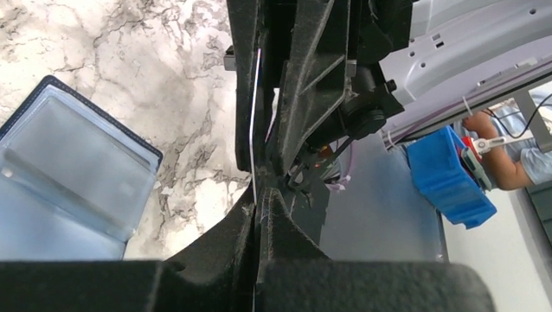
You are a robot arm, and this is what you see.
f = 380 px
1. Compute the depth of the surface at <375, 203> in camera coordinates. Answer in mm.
660
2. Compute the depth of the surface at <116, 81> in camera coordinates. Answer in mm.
314
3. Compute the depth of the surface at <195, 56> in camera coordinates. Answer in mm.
416
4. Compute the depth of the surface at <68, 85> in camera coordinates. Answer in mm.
270
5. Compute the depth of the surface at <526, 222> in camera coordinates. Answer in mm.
2168
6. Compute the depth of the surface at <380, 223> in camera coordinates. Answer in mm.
641
